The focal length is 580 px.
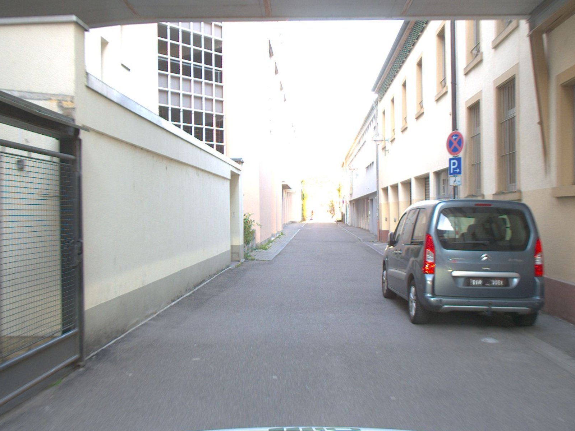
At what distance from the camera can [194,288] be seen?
11.5 metres

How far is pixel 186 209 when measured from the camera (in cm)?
1103

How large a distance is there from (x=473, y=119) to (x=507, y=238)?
674cm

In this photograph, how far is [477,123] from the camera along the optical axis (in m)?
13.8

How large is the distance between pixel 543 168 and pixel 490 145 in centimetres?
300

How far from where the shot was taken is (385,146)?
29599 mm

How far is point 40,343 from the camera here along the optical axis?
232 inches

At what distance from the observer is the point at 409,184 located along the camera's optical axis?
24987 millimetres

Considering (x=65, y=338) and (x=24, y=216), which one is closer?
(x=65, y=338)

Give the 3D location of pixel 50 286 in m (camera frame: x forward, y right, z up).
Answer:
(5.92, -2.42, -0.69)

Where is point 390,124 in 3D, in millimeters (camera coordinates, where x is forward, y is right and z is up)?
(28157, 4972, 4203)

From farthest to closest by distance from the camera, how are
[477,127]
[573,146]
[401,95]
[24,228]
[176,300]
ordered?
[401,95]
[477,127]
[176,300]
[573,146]
[24,228]

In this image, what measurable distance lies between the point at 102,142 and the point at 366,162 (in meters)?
35.5

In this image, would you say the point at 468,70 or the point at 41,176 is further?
the point at 468,70

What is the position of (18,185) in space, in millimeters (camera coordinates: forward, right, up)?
(5958, -2766, 290)

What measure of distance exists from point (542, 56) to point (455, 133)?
5137mm

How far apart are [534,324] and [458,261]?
1.55m

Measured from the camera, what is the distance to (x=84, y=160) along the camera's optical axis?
619 centimetres

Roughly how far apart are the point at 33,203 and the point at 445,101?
13.0 m

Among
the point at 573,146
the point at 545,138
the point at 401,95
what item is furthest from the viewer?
the point at 401,95

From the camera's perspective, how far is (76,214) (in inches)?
227

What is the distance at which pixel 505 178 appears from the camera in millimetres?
11698
